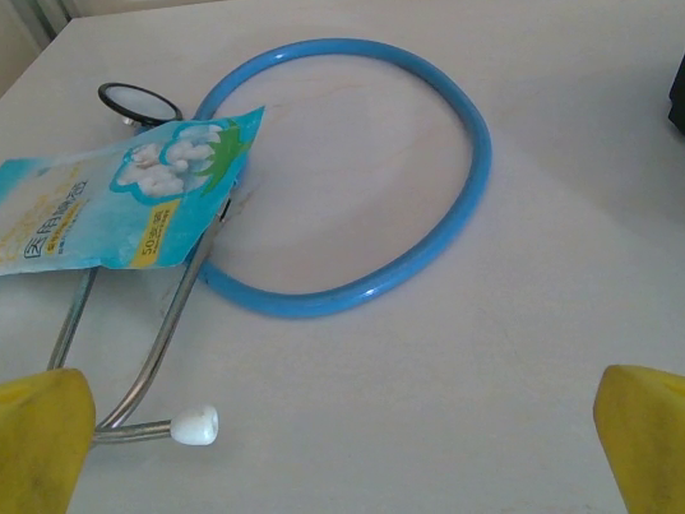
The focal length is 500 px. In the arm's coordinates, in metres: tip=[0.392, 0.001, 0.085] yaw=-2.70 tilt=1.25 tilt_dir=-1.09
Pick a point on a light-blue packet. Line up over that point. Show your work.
Light-blue packet: at (130, 204)
Going straight down, the gripper lands at: (373, 504)
Offset right in the picture ≈ -0.088 m
Offset up in the picture ≈ 0.100 m
Picture right, in the arm's axes = (cos(yaw), sin(yaw)) = (cos(-2.70), sin(-2.70)) = (-0.904, -0.427)
Picture up, in the arm's axes = (-sin(yaw), cos(yaw)) = (0.427, -0.904)
Move = offset right · picture right + offset up · picture up = -0.088 · (-0.904, -0.427) + 0.100 · (0.427, -0.904) = (0.122, -0.053) m
New position = tip + move = (0.392, 0.001) + (0.122, -0.053) = (0.514, -0.052) m
Distance to move = √(0.122² + (-0.053)²) = 0.133 m
Lined up to begin with (within 0.02 m)? 0.133 ≥ 0.02, so no
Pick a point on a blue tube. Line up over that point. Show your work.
Blue tube: at (325, 302)
Going straight down, the gripper lands at: (373, 504)
Offset right in the picture ≈ -0.014 m
Offset up in the picture ≈ 0.067 m
Picture right, in the arm's axes = (cos(yaw), sin(yaw)) = (cos(-2.70), sin(-2.70)) = (-0.904, -0.427)
Picture up, in the arm's axes = (-sin(yaw), cos(yaw)) = (0.427, -0.904)
Move = offset right · picture right + offset up · picture up = -0.014 · (-0.904, -0.427) + 0.067 · (0.427, -0.904) = (0.041, -0.055) m
New position = tip + move = (0.392, 0.001) + (0.041, -0.055) = (0.433, -0.054) m
Distance to move = √(0.041² + (-0.055)²) = 0.069 m
Lined up to begin with (within 0.02 m)? 0.069 ≥ 0.02, so no
